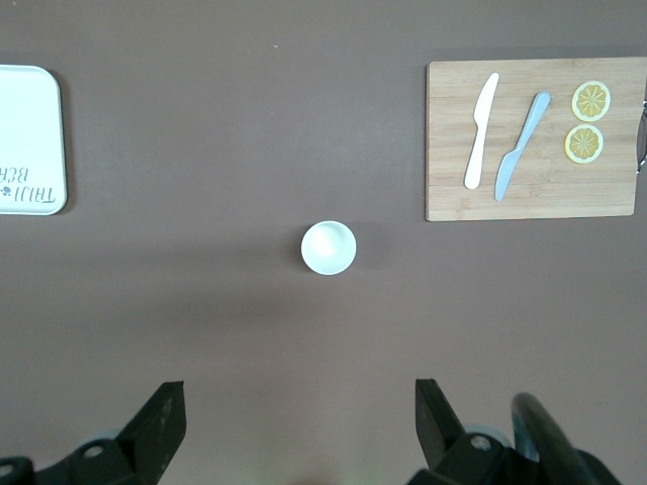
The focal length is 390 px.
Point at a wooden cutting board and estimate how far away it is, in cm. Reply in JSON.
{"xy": [549, 186], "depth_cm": 61.5}
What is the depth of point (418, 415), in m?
0.145
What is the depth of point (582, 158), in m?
0.609
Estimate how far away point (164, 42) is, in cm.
58.0
